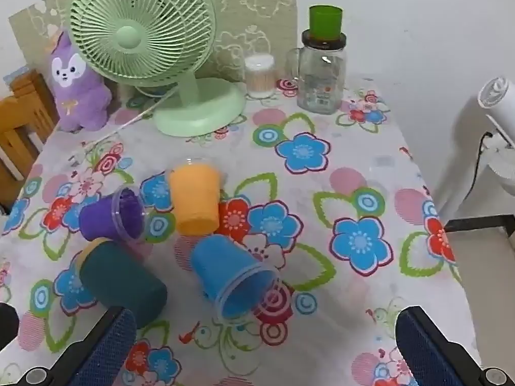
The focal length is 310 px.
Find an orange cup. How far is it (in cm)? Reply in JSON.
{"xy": [195, 180], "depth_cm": 37.0}
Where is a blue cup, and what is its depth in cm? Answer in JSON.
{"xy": [235, 279], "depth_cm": 28.2}
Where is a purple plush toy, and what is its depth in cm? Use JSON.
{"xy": [82, 95], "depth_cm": 49.6}
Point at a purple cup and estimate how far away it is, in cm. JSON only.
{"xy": [115, 217], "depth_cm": 34.3}
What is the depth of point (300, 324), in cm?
32.4
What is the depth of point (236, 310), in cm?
32.5
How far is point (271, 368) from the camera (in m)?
0.298
